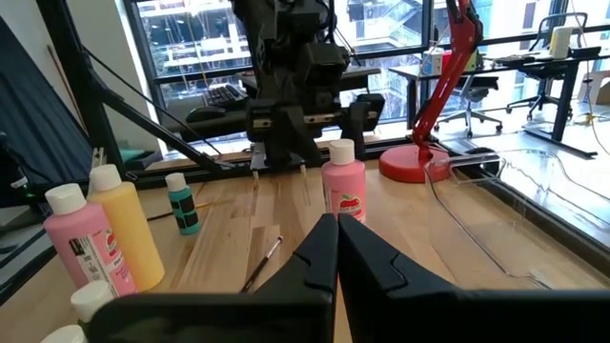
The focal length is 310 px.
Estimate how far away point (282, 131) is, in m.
0.373
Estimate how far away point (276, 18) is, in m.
0.384
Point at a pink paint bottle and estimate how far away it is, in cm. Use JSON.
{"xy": [77, 227], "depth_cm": 29.8}
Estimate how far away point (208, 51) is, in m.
3.308
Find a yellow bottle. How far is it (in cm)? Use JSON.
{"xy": [115, 194], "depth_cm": 34.6}
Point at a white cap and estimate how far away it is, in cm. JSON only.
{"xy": [64, 196], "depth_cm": 29.5}
